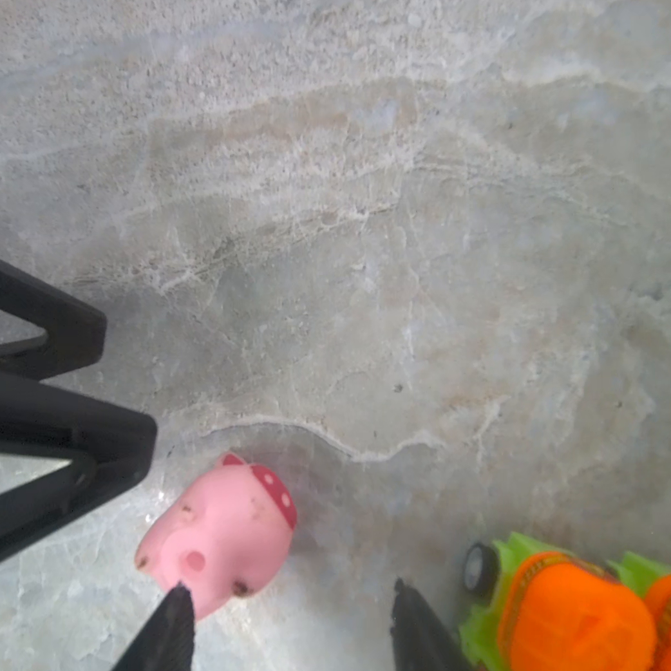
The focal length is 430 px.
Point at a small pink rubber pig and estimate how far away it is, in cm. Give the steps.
Position in the image: (216, 546)
Edge pixels: (180, 496), (269, 581)
Apparent size = sqrt((269 - 180)^2 + (581 - 496)^2) = 123 px
Actual size: about 3.0 cm
Depth = focal length * actual size / apparent size = 430 * 3.0 / 123 = 10.5 cm
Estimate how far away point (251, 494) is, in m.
0.11
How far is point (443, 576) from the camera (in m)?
0.13
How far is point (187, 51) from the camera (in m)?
0.14
